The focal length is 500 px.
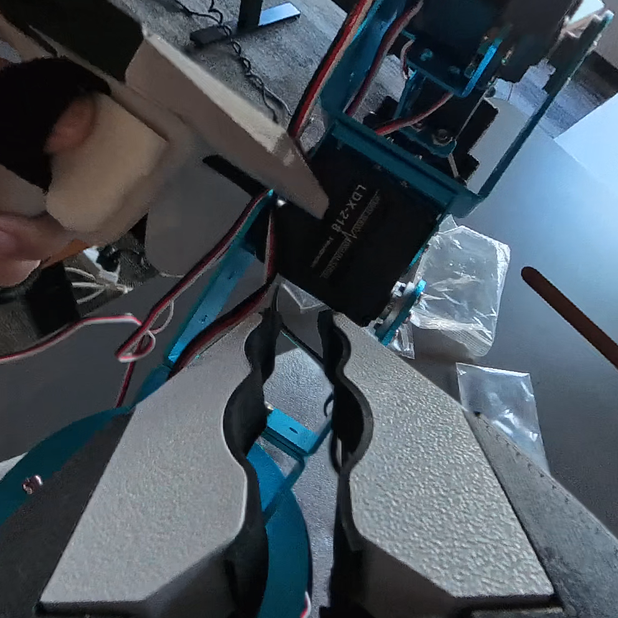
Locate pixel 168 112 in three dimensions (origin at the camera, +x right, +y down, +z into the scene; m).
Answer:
(-0.038, -0.052, 0.143)

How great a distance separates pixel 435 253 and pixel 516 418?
137 mm

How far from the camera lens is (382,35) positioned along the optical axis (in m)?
0.160

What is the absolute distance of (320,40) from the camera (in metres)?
2.378

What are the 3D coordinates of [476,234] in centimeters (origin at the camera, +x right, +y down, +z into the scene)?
(13.6, -5.7, 41.1)

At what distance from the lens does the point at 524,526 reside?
0.070 metres

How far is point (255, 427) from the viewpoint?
0.109 m

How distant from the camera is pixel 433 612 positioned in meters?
0.060

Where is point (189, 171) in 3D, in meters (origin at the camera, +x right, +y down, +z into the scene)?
(-0.045, -0.051, 0.197)

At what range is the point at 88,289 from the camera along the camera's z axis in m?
1.408

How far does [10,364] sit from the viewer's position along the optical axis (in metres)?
0.277

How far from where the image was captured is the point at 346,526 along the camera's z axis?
7.1 centimetres

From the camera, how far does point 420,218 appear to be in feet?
0.489
